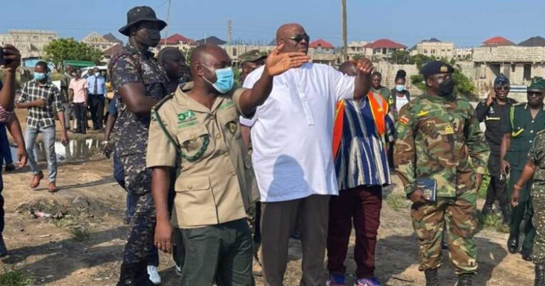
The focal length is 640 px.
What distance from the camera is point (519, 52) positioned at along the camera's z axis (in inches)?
2173

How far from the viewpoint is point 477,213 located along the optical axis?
7654mm

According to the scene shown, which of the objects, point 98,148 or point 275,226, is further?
point 98,148

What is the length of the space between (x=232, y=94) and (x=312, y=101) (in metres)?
0.87

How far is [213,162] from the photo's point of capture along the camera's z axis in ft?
10.5

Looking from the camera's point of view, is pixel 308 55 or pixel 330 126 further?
pixel 330 126

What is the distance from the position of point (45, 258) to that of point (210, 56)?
287 centimetres

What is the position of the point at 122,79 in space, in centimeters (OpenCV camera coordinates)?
(-93, -39, 401)

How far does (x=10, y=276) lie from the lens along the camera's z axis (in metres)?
4.53

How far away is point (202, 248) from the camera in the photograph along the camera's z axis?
10.4 ft

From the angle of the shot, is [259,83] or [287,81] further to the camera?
[287,81]

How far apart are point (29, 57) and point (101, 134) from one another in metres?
52.5

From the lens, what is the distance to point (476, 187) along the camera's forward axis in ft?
15.1

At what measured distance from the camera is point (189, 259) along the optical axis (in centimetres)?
324

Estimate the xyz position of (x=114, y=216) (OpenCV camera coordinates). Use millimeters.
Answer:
(-1695, 792, 6883)

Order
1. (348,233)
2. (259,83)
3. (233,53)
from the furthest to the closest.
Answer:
(233,53), (348,233), (259,83)

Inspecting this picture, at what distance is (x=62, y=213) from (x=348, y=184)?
3.57 m

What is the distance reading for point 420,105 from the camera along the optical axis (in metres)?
4.63

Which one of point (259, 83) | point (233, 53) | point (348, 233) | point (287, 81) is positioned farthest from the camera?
point (233, 53)

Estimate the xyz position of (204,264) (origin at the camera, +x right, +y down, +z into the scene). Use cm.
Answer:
(-33, 60, 318)

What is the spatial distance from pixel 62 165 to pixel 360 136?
7019 mm

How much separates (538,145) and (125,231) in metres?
3.81

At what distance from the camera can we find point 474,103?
13266 mm
